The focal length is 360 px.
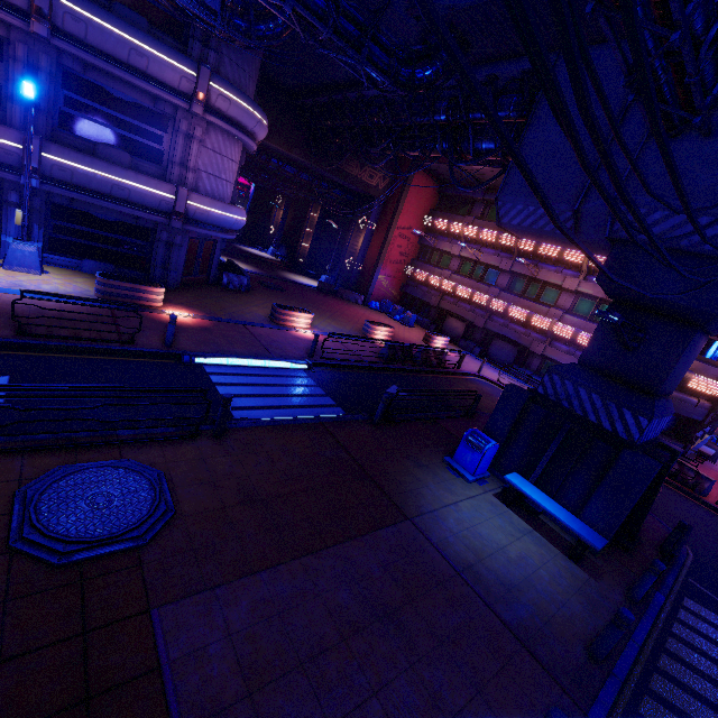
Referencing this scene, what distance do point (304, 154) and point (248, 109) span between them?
1090 cm

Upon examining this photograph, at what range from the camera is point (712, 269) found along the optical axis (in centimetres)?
807

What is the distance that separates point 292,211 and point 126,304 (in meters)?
38.3

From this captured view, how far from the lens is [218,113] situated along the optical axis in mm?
15578

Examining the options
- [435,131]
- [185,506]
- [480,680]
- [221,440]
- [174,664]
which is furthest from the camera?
[435,131]

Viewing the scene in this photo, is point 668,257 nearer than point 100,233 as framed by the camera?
Yes

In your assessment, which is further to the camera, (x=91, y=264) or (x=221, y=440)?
(x=91, y=264)

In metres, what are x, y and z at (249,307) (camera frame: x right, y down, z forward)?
(-5.89, -2.75, 19.34)

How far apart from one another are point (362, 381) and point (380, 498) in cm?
749

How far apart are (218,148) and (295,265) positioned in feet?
83.4

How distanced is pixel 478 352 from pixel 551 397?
18.8 m

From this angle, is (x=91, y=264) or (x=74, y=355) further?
(x=91, y=264)

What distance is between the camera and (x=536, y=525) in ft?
30.6

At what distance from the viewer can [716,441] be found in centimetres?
2294

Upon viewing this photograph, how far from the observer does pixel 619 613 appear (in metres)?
5.90

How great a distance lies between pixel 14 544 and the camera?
468 centimetres

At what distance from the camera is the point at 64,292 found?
1290 centimetres

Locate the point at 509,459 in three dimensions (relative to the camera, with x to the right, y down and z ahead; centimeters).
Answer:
(457, 304, 1088)

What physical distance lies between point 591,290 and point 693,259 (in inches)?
650

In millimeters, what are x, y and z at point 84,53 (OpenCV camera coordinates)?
(-9509, -10598, 12445)

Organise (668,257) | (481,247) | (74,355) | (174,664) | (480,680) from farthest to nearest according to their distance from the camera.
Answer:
(481,247) > (74,355) > (480,680) > (174,664) > (668,257)

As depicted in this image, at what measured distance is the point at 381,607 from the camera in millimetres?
5680

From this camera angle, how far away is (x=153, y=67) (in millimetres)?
13430
